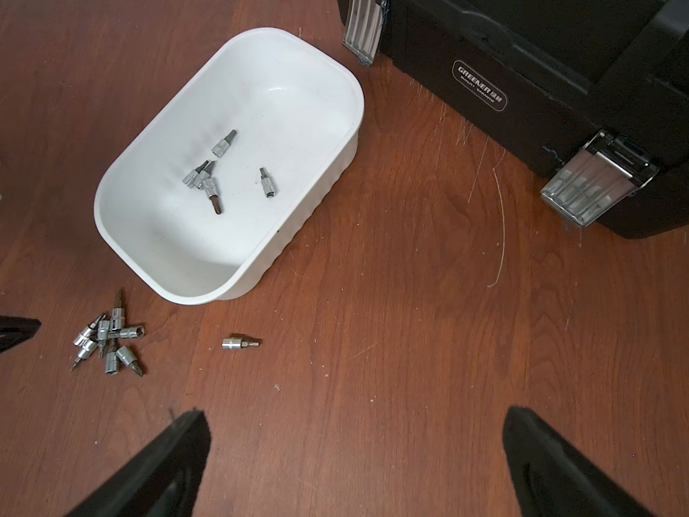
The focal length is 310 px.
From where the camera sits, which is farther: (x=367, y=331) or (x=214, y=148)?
(x=214, y=148)

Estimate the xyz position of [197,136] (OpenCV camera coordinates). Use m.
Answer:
(-0.157, -0.122, 0.344)

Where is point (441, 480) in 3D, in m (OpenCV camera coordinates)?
(0.079, 0.168, 0.256)

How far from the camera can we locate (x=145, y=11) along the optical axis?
0.424 m

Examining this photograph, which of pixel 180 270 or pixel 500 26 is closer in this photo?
pixel 500 26

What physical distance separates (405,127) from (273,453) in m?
0.319

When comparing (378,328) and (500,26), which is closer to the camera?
(500,26)

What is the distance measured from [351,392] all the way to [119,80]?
17.33 inches

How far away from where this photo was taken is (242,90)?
35.5 cm

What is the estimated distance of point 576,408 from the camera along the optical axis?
10.01 inches

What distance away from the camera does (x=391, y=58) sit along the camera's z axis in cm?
34.5

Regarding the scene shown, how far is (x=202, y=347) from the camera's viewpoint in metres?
0.307

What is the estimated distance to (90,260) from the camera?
34.1 centimetres

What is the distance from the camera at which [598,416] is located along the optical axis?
251 millimetres

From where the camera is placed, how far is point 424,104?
1.102ft

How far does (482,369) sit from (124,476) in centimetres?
26.4

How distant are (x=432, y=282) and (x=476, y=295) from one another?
41 mm
